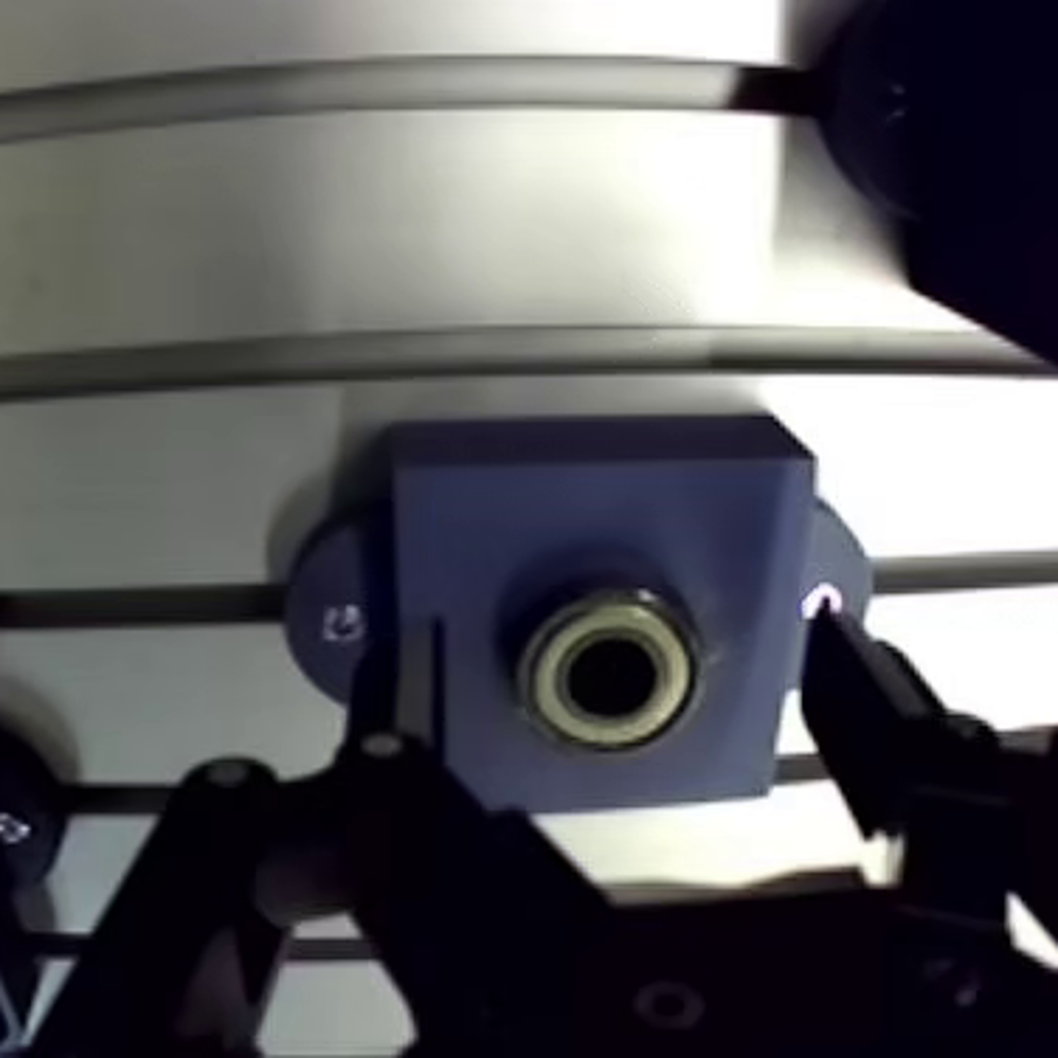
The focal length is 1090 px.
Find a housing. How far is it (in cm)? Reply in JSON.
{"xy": [465, 536], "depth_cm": 18.6}
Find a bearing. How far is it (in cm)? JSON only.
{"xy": [600, 668], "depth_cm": 19.6}
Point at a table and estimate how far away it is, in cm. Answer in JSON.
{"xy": [99, 423], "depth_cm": 20.0}
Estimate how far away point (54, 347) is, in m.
0.192
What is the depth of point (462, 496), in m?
0.183
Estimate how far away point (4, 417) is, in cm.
19.9
